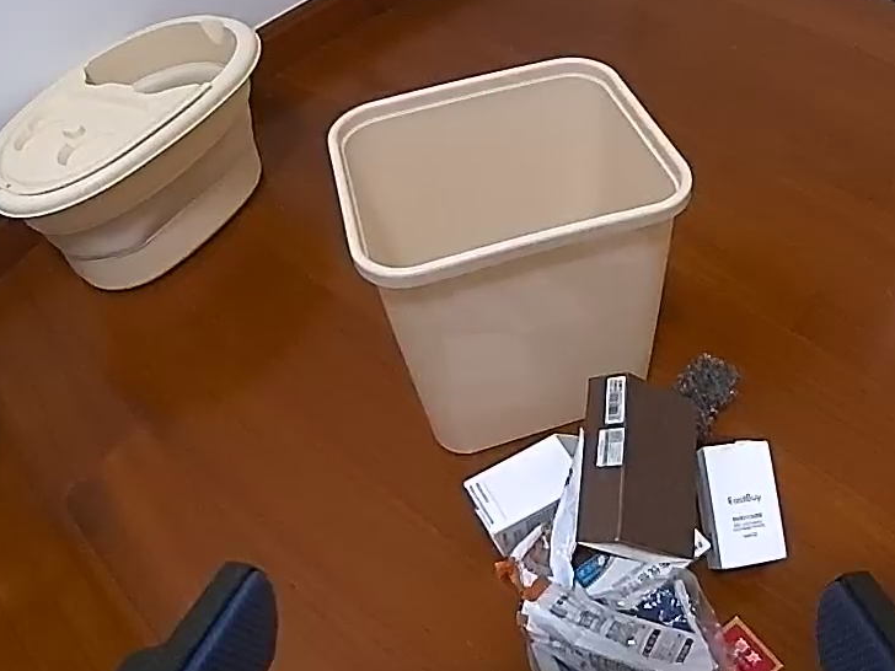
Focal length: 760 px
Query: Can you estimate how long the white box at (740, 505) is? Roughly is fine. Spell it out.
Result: ten centimetres
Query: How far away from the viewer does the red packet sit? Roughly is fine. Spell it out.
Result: fifty-three centimetres
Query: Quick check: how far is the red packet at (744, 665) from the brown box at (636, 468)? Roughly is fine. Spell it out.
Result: eighteen centimetres
